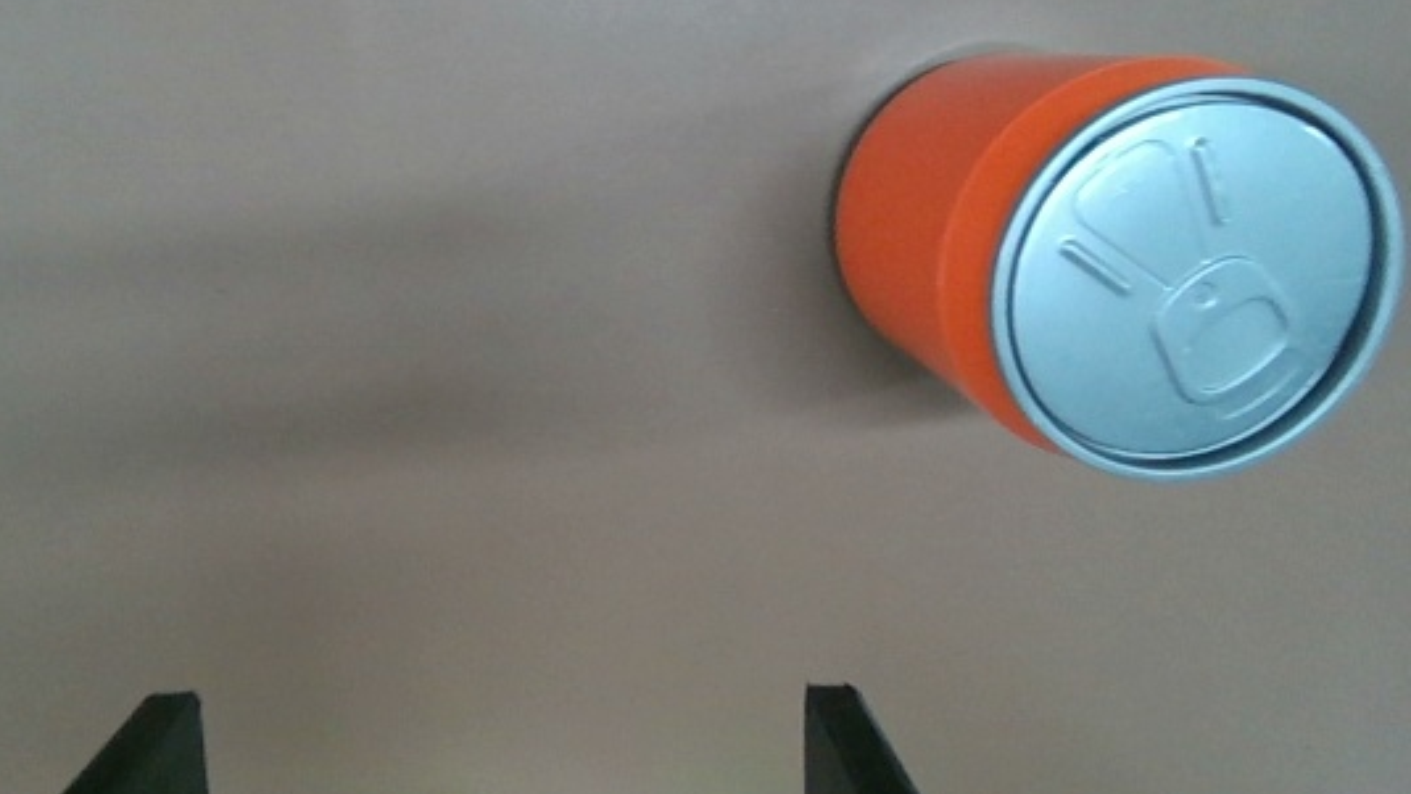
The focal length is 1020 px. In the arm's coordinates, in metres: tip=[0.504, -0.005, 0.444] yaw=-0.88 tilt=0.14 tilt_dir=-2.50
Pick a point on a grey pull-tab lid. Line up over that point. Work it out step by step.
Grey pull-tab lid: at (1196, 273)
Spot straight below the gripper: (551, 241)
Gap right in the image ≈ 0.260 m
Gap up in the image ≈ 0.017 m (measured in the arm's xy plane; from this camera angle, the point appears below the landing spot)
Image right, in the arm's axes = (cos(yaw), sin(yaw)) = (cos(-0.88), sin(-0.88)) = (0.637, -0.771)
Image up, in the arm's axes = (-sin(yaw), cos(yaw)) = (0.771, 0.637)
Move = gap right * image right + gap up * image up = 0.260 * (0.637, -0.771) + 0.017 * (0.771, 0.637) = (0.179, -0.190) m
Target = tip + move = (0.504, -0.005) + (0.179, -0.190) = (0.683, -0.195) m
Distance to move = sqrt(0.179^2 + (-0.190)^2) = 0.261 m
Already lined up (within 0.02 m)? 0.261 >= 0.02, so no
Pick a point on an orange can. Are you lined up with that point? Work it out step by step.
Orange can: at (1143, 254)
Spot straight below the gripper: (551, 241)
Gap right in the image ≈ 0.238 m
Gap up in the image ≈ 0.025 m
Image right, in the arm's axes = (cos(yaw), sin(yaw)) = (cos(-0.88), sin(-0.88)) = (0.637, -0.771)
Image up, in the arm's axes = (-sin(yaw), cos(yaw)) = (0.771, 0.637)
Move = gap right * image right + gap up * image up = 0.238 * (0.637, -0.771) + 0.025 * (0.771, 0.637) = (0.171, -0.168) m
Target = tip + move = (0.504, -0.005) + (0.171, -0.168) = (0.675, -0.173) m
Distance to move = sqrt(0.171^2 + (-0.168)^2) = 0.240 m
Lined up (within 0.02 m)? 0.240 >= 0.02, so no
